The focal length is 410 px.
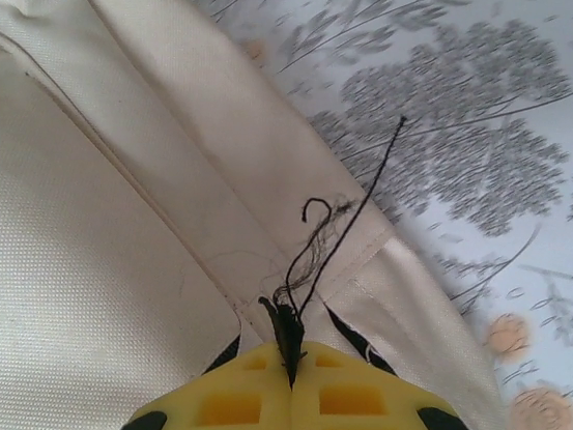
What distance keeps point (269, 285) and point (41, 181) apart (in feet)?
0.337

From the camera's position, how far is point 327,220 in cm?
19.6

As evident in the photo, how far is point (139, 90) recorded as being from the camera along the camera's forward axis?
189 mm

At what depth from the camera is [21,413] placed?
0.434 feet

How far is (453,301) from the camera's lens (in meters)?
0.195

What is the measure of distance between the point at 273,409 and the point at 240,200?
141 mm

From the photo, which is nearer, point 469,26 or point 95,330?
point 95,330

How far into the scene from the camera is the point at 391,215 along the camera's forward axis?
0.662 feet

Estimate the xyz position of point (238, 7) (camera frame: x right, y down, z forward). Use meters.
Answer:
(-0.026, -0.114, 0.220)

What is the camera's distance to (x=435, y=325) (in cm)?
18.5

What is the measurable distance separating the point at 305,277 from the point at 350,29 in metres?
0.130

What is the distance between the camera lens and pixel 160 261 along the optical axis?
0.160m

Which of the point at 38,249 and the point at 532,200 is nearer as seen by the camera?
the point at 38,249

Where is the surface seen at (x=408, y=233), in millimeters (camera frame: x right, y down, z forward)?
(60, 9, 200)

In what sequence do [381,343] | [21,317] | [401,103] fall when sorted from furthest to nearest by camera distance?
[401,103], [381,343], [21,317]

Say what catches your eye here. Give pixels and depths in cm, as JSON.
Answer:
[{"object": "backpack", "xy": [76, 271], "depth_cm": 13.9}]

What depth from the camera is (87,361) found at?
0.136 metres
